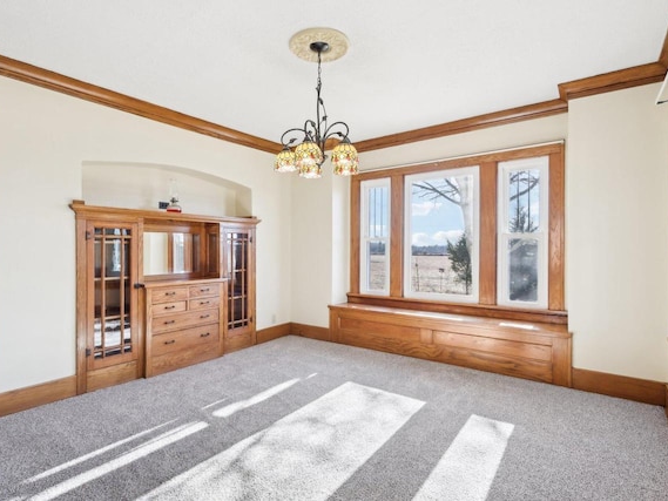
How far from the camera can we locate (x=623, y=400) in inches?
127

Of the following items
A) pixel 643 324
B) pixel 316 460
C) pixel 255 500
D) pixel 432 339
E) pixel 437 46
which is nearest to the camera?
pixel 255 500

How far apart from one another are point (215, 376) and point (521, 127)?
4.14 metres

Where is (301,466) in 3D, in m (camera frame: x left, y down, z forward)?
(0.20, 1.29, 2.25)

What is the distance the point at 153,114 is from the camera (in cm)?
384

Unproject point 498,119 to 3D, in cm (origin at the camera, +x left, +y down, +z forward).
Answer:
(-178, -142, 414)

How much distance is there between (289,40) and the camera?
8.68ft

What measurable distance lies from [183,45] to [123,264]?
6.92 ft

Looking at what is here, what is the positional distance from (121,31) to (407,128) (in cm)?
315

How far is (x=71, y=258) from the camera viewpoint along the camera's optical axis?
129 inches

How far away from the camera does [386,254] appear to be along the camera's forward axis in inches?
202

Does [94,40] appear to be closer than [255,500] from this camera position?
No

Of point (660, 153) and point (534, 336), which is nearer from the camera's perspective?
point (660, 153)

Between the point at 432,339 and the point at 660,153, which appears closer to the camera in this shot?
the point at 660,153

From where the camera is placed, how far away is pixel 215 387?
3505mm

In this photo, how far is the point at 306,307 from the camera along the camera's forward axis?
5516 mm

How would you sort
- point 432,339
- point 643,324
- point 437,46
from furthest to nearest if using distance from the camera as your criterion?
point 432,339, point 643,324, point 437,46

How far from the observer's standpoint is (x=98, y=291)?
348cm

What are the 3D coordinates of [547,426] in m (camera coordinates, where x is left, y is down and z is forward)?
(-1.55, 1.28, 2.78)

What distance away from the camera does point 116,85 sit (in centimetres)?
333

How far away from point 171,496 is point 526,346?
330 centimetres

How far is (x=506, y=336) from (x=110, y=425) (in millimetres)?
3593

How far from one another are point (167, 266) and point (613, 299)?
4.47 meters
